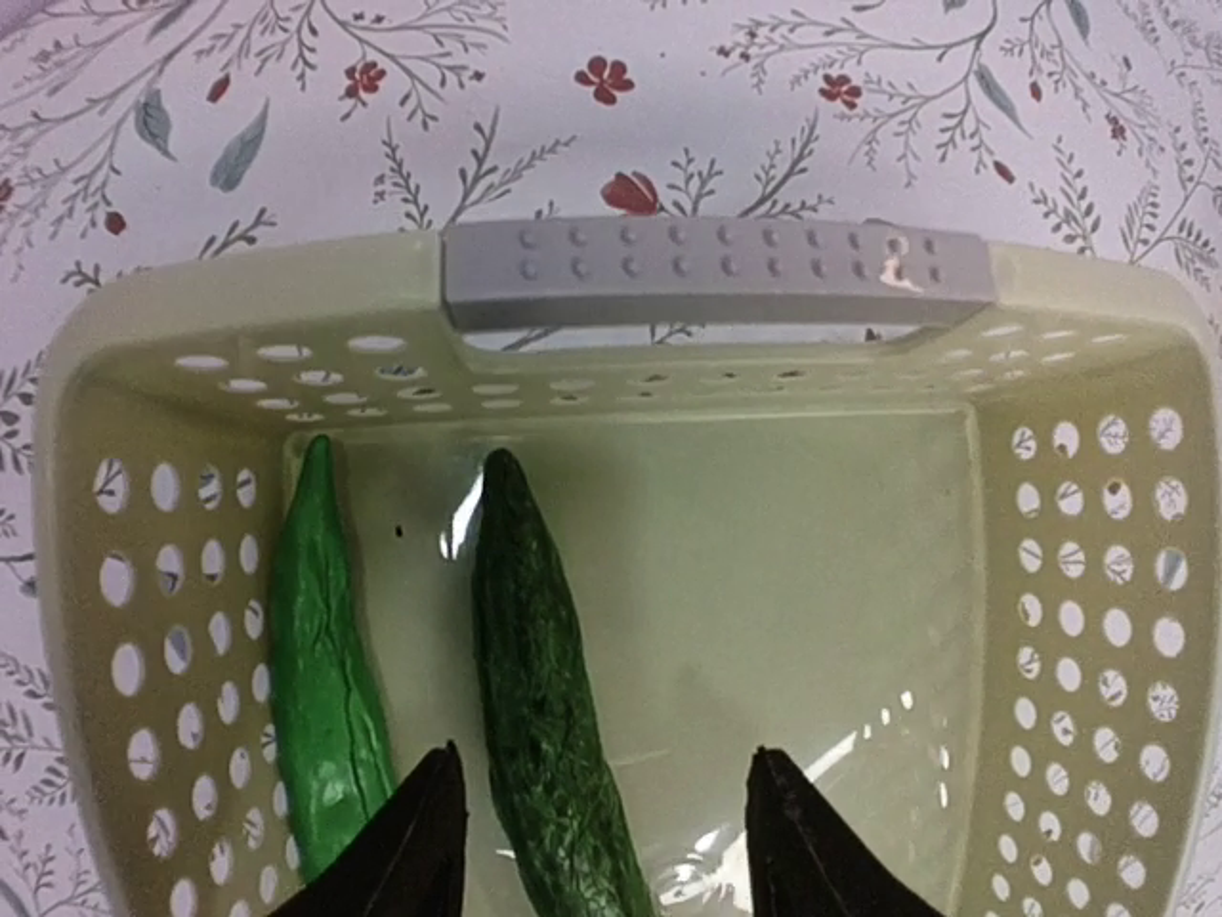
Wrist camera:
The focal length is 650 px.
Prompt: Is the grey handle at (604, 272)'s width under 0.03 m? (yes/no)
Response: Yes.

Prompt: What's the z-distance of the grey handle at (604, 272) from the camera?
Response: 8 cm.

